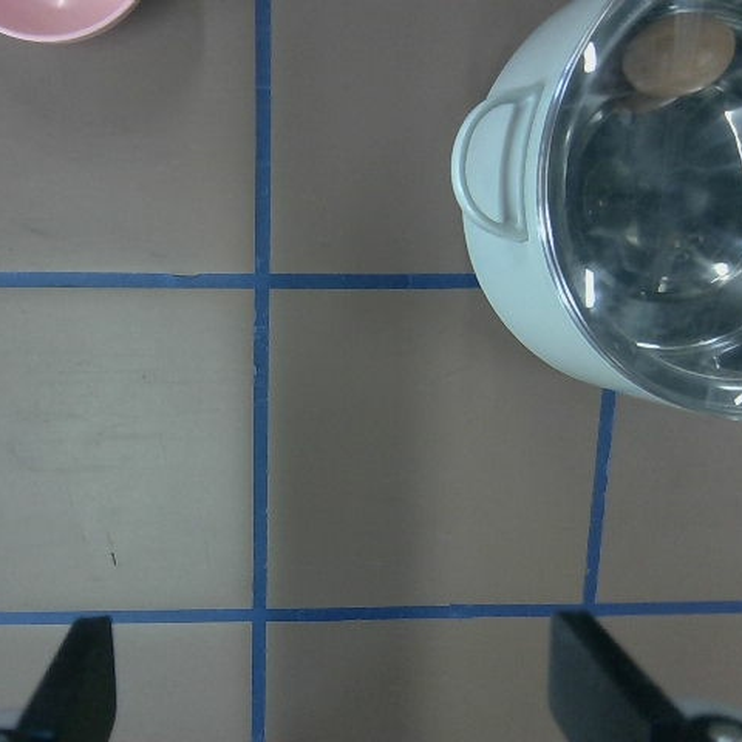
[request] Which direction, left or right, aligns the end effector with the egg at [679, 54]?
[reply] Right
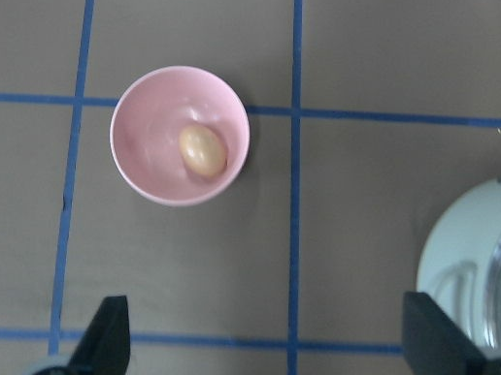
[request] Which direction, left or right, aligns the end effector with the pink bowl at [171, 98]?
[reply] Left
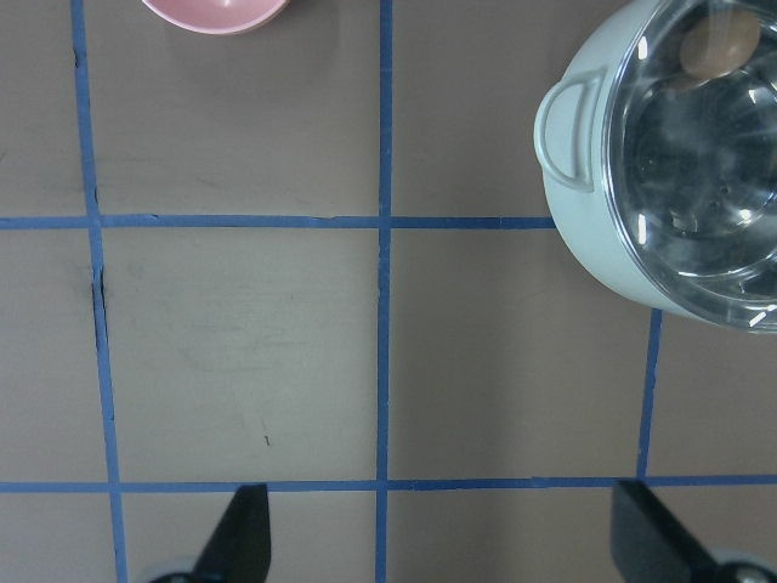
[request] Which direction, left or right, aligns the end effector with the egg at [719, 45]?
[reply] Right
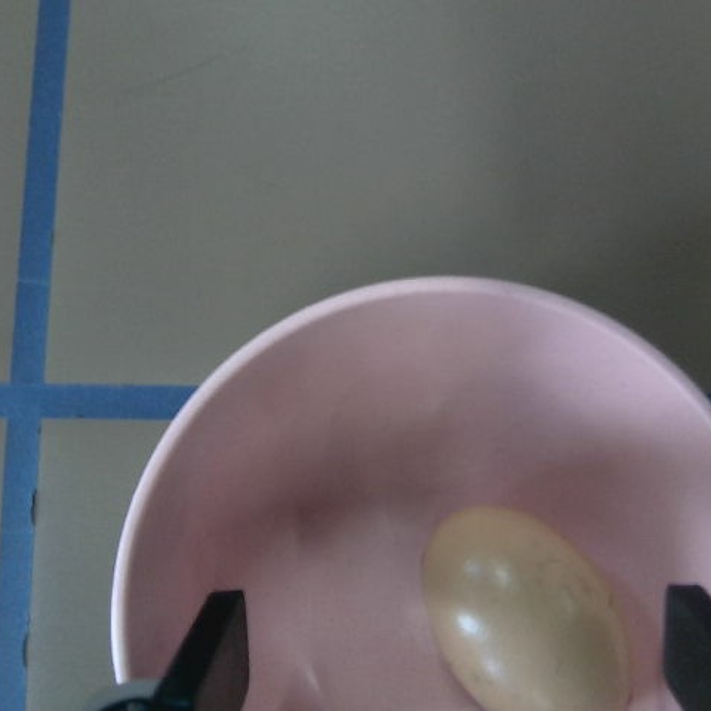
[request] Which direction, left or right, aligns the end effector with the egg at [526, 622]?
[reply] Right
